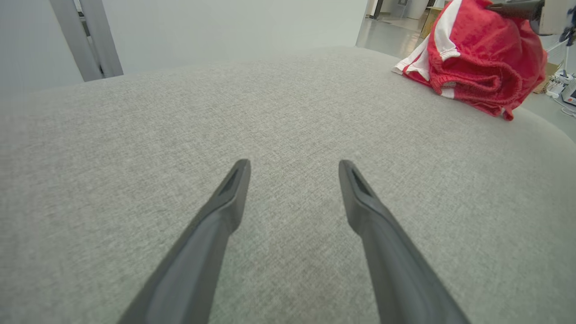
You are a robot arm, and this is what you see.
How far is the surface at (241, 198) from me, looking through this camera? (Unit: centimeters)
8.9 cm.
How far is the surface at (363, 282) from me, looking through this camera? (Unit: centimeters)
10.0 cm.
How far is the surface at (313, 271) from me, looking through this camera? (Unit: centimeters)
10.0 cm.
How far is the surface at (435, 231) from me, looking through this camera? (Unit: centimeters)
12.9 cm.
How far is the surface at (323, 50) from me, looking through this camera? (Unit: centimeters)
44.5 cm.
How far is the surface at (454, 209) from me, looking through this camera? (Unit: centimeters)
14.4 cm.
